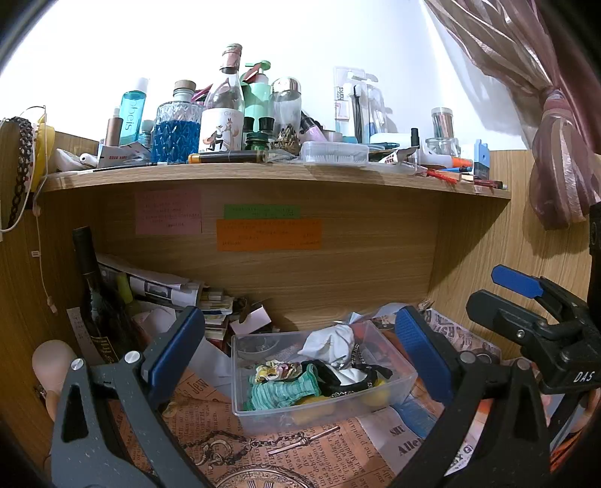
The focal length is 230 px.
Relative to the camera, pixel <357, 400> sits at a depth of 0.245 meters.
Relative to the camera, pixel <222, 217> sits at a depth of 0.417 meters.
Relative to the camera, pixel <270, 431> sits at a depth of 0.231 meters.
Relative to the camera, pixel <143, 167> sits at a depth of 0.180 meters.
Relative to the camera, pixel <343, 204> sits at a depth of 0.460 meters.
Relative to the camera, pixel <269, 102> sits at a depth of 0.304 meters.
